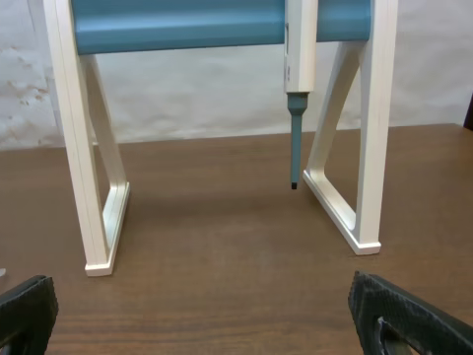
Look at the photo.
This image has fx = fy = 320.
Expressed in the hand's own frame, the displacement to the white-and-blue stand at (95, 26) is ten centimetres left, six centimetres up and twenty-three centimetres forward.
